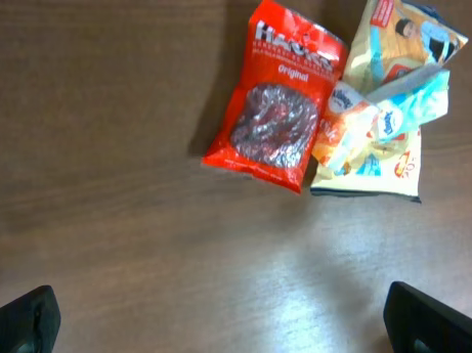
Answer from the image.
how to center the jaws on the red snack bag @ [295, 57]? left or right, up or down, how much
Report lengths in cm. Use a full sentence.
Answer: The alignment correction needed for the red snack bag in the gripper frame is 6.7 centimeters to the right and 4.2 centimeters up.
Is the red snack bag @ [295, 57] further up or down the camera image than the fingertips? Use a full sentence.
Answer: In the camera image, the red snack bag @ [295, 57] appears further up.
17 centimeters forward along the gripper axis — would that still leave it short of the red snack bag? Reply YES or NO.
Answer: YES
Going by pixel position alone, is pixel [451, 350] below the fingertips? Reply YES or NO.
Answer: YES.
